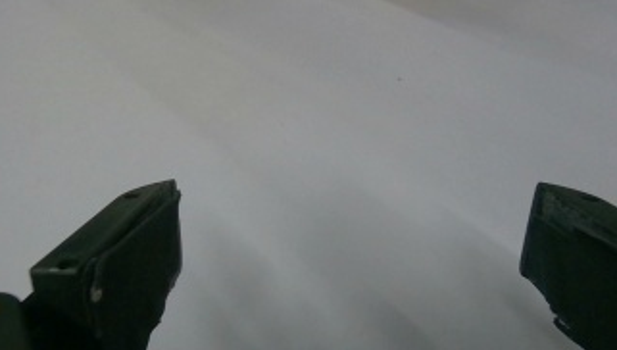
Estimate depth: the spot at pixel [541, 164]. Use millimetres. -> approx. 164mm
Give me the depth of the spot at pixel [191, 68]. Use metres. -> approx. 0.212m
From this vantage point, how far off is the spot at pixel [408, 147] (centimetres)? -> approx. 17.3cm
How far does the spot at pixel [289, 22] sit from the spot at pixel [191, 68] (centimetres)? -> approx. 6.5cm
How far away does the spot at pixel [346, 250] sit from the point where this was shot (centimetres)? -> approx. 14.1cm
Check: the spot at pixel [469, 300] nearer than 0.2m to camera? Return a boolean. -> true
